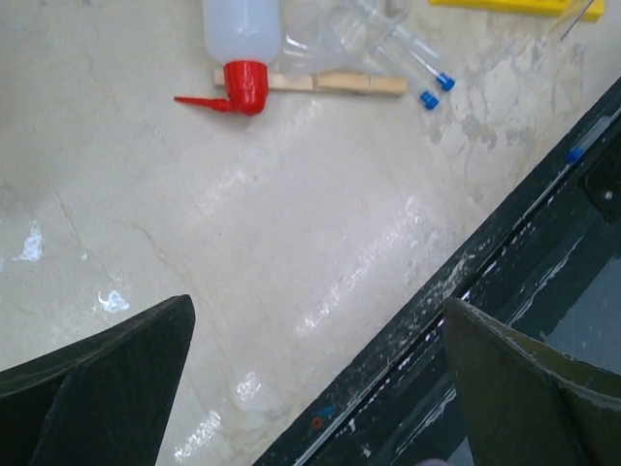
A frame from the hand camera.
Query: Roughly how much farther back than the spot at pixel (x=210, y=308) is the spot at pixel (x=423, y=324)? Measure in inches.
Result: 2.3
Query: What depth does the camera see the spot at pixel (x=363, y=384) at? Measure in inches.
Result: 15.5
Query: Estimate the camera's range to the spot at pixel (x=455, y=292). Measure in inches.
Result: 16.7
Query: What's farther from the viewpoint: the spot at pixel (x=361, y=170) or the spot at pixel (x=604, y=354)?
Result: spot at pixel (x=604, y=354)
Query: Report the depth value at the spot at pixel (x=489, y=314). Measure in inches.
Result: 17.0
